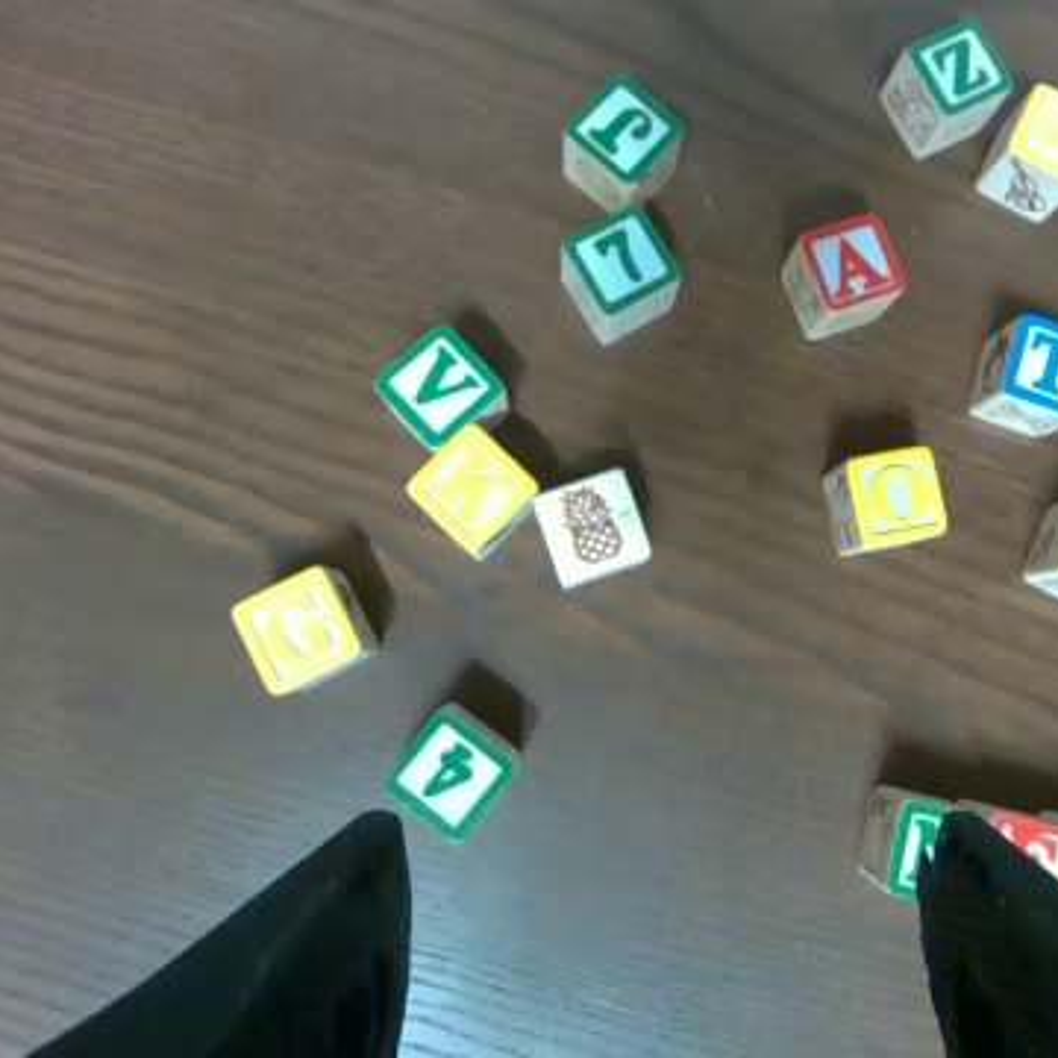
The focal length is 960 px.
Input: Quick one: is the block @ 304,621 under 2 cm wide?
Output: No
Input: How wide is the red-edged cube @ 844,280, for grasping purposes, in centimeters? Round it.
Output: 4 cm
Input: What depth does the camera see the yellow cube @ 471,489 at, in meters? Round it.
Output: 0.30 m
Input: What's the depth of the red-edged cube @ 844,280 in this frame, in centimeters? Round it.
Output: 32 cm
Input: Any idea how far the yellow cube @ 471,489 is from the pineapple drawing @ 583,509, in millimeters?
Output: 35 mm
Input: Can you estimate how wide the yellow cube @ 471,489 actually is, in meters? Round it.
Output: 0.03 m
